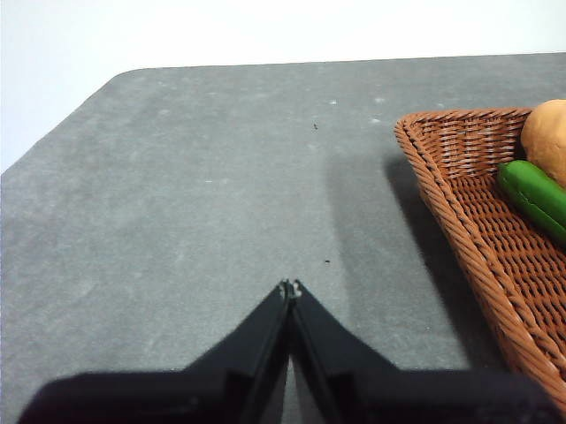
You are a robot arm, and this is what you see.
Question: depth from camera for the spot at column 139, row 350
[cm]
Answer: 24.6 cm

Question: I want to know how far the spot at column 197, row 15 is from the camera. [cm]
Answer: 67.8 cm

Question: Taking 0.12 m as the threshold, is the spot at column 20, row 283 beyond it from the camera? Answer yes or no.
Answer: Yes

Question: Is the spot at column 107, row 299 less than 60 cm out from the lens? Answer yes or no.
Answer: Yes

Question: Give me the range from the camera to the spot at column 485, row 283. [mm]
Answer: 199 mm

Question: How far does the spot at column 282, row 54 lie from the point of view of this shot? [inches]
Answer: 28.1 in

